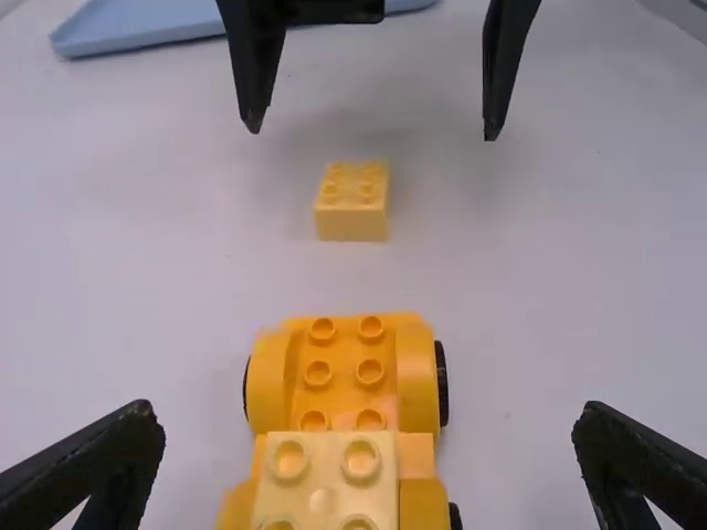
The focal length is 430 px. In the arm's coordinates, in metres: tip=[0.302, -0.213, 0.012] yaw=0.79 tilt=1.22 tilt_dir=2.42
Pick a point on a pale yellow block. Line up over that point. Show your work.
Pale yellow block: at (324, 470)
Going straight down, the gripper lands at: (374, 448)
Error right in the picture ~ -0.012 m
Error up in the picture ~ -0.005 m
Picture right, in the arm's axes = (cos(yaw), sin(yaw)) = (cos(0.79), sin(0.79)) = (0.704, 0.710)
Picture up, in the arm's axes = (-sin(yaw), cos(yaw)) = (-0.710, 0.704)
Move = error right * picture right + error up * picture up = -0.012 * (0.704, 0.710) + (-0.005) * (-0.710, 0.704) = (-0.005, -0.012) m
New position = tip + move = (0.302, -0.213) + (-0.005, -0.012) = (0.297, -0.225) m
Distance to move = sqrt((-0.005)**2 + (-0.012)**2) = 0.013 m
Already lined up (within 0.02 m)? 0.013 < 0.02, so yes
